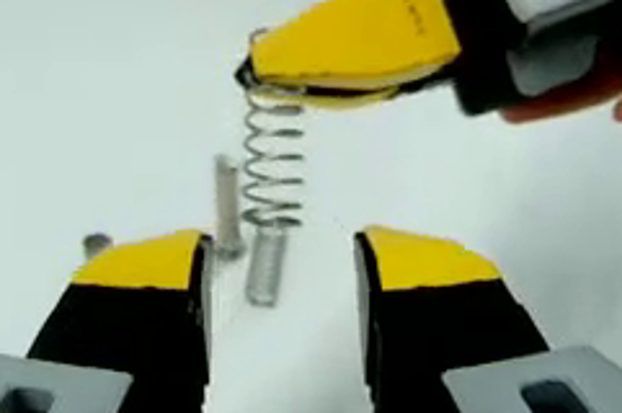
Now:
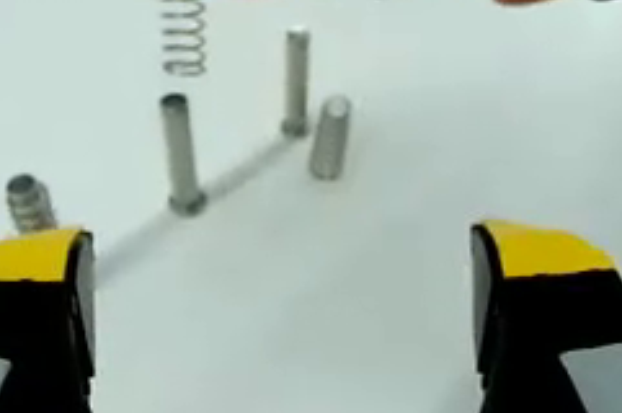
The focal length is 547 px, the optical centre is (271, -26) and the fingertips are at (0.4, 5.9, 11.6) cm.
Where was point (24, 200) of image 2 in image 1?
out of view
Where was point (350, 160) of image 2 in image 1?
[287, 285]
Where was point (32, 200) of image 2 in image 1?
out of view
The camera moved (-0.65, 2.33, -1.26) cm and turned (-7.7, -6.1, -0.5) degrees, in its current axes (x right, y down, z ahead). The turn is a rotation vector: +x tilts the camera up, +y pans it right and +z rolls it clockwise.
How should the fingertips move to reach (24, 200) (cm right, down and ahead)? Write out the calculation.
Match in image 1: out of view, so can't triangulate
Depth by eye ~ 15.5 cm
Right of the camera ~ -8.1 cm
Down from the camera ~ 7.4 cm
Offset = (right, down, depth) - fingertips = (-8.1, 7.4, 15.5) - (0.4, 5.9, 11.6) = (-8.5, 1.5, 3.9) cm
Would closing now pinch that exact spot? no
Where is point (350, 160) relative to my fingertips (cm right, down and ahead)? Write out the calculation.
Match in image 1: (287, 285)
Lens distortion: too large to triangulate
Depth by eye ~ 25.7 cm
Right of the camera ~ 3.9 cm
Down from the camera ~ 9.2 cm
Offset = (right, down, depth) - fingertips = (3.9, 9.2, 25.7) - (0.4, 5.9, 11.6) = (3.5, 3.3, 14.1) cm
Would closing now pinch that exact spot? no
